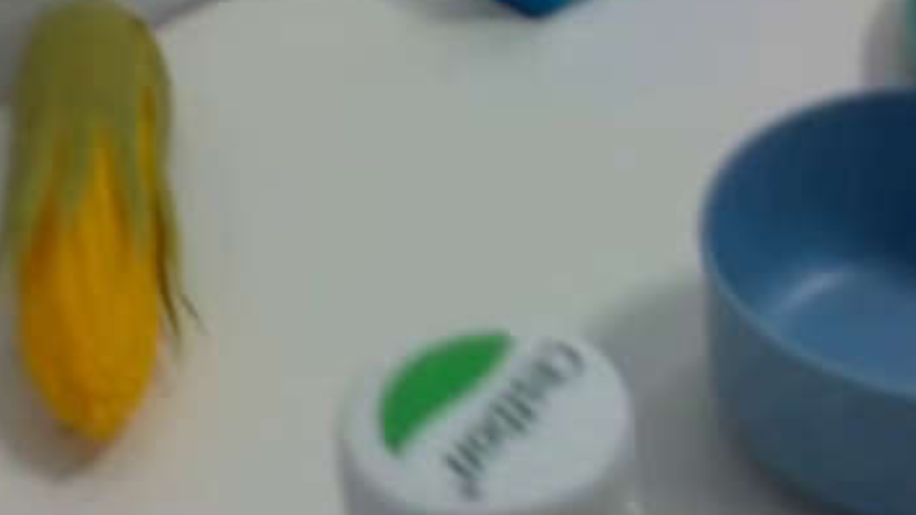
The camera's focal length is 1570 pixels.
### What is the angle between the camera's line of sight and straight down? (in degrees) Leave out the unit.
50

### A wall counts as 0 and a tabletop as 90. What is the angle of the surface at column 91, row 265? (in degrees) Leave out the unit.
68

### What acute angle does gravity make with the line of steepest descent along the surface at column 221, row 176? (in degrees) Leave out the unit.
90

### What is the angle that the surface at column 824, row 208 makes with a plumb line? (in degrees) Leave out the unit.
10

